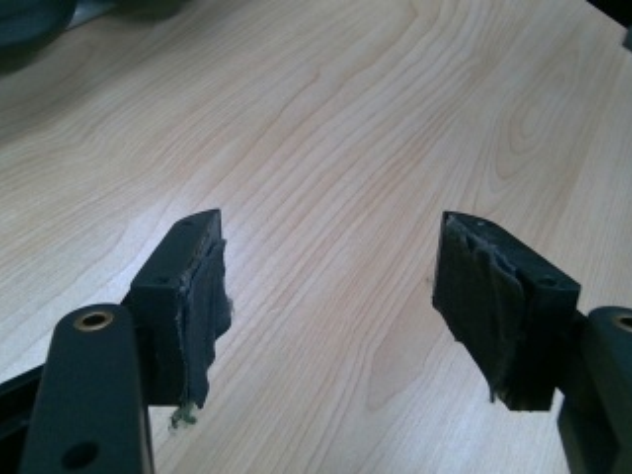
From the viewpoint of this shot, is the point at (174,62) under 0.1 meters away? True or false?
false
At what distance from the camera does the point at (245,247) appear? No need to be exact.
Measured from the camera, the point at (245,247) is 20 centimeters away.
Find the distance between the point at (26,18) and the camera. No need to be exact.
From the viewpoint of this photo, the point at (26,18) is 17 centimeters away.
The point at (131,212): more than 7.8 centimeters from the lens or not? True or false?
true
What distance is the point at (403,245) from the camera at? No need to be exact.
Seen from the camera, the point at (403,245) lies at a depth of 23 centimeters.
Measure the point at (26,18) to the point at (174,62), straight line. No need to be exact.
Measured point to point, the point at (26,18) and the point at (174,62) are 7 centimeters apart.
